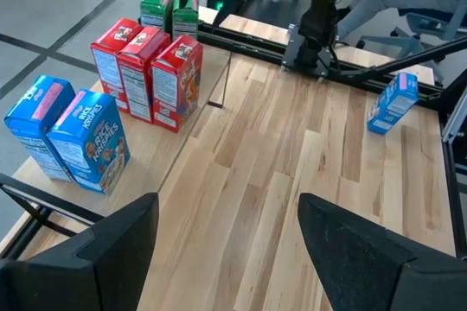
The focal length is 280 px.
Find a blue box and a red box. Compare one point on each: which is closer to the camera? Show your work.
Blue box: at (398, 98), depth: about 58.3 cm
Red box: at (176, 65), depth: about 34.9 cm
Depths: 34.9 < 58.3
Answer: red box
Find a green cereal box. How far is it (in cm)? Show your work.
Pixel: (190, 15)
Edge pixels: (173, 20), (197, 20)
Size in the image = 197 - 173 = 24 px
Physical size: about 3.7 cm
Depth = focal length * physical size / size in the image = 280 * 3.7 / 24 = 43.2 cm
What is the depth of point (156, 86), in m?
0.38
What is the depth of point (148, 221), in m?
0.09
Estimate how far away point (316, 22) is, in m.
0.65
